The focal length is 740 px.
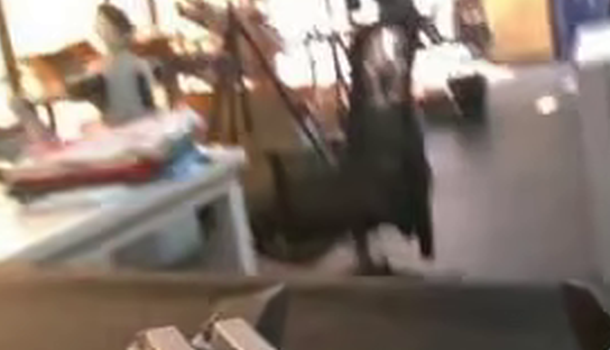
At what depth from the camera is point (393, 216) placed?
2137mm

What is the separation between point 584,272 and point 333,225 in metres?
1.063

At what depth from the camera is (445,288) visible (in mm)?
637

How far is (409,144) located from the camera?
2.164 m

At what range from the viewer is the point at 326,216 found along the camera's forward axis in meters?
2.089

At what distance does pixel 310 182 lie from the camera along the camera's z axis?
2105mm

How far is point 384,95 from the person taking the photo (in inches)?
81.89

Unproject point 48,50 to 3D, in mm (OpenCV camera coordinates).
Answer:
(-1560, -773, 4705)

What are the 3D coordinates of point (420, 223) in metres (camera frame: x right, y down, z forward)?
(0.350, 0.142, 2.200)

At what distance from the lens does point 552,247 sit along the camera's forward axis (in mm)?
2837

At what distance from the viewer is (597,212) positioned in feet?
3.833

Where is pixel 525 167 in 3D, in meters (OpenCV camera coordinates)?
(1.236, -0.043, 4.013)

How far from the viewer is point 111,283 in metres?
0.800
